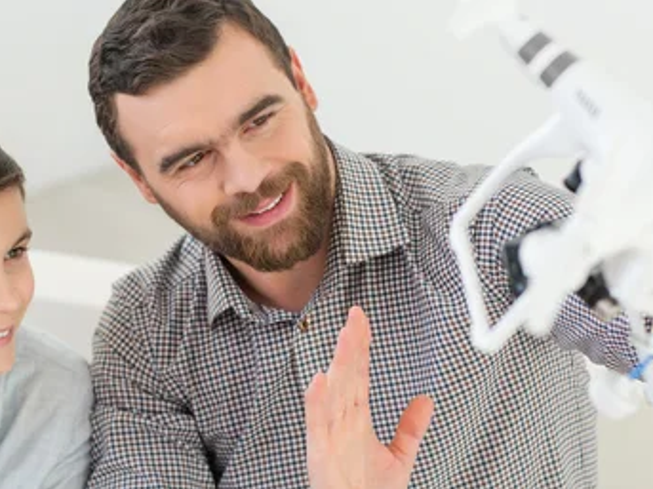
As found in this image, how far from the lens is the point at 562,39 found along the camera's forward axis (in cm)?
291

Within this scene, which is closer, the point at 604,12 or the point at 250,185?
the point at 250,185

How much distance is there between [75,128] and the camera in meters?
3.68

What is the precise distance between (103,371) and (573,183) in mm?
725

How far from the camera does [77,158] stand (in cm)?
372

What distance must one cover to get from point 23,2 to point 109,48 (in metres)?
2.15

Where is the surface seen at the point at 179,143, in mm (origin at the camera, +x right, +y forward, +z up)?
(-141, 1326, 97)

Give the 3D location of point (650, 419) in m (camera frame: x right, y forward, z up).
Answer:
(0.39, 1.68, -0.21)

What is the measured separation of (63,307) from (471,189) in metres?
0.59

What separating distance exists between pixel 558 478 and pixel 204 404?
38cm

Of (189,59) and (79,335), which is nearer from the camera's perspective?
(189,59)

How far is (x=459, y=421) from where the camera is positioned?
139 cm

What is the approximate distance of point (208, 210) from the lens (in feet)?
4.43

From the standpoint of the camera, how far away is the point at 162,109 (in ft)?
4.35

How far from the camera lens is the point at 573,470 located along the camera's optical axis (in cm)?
148

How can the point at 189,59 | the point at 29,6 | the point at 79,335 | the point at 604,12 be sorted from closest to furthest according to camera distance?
the point at 189,59
the point at 79,335
the point at 604,12
the point at 29,6

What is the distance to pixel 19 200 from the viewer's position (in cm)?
139

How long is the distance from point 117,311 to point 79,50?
2.18 m

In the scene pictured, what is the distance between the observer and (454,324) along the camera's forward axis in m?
1.38

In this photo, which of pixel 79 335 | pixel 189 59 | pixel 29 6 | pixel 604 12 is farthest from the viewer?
pixel 29 6

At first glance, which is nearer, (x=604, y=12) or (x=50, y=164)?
(x=604, y=12)

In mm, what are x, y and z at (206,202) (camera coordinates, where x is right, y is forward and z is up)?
(-117, 1347, 41)

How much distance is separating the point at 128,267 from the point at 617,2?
56.6 inches
